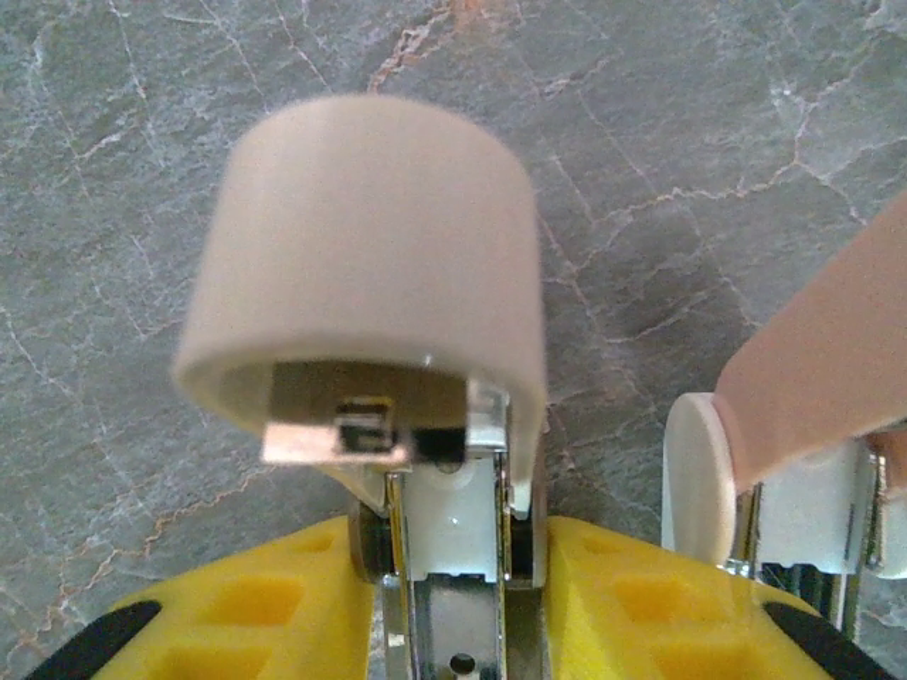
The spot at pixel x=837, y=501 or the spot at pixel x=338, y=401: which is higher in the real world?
the spot at pixel x=338, y=401
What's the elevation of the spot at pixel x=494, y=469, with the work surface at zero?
1.7 cm
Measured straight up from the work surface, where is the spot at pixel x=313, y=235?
4.9 cm
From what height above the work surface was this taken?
9.6 cm
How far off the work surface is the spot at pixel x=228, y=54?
0.0 cm
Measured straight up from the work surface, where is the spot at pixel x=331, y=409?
4.7 cm
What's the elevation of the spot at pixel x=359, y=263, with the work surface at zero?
5.0 cm
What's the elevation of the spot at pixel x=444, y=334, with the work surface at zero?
5.1 cm
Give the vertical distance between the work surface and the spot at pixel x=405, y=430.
4.7 cm
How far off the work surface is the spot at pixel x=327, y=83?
0.0 cm
